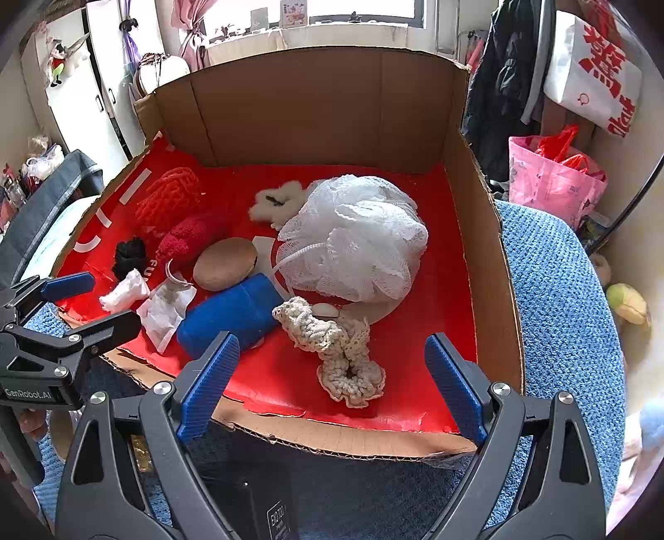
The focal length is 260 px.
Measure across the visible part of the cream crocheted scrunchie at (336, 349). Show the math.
Physical size ≈ 3.2 cm
Edge pixels: (319, 358), (368, 323)
Size in the image = √((368 - 319)² + (358 - 323)²) = 60 px
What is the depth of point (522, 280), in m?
0.166
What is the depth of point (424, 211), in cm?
21.1
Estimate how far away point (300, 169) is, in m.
0.261
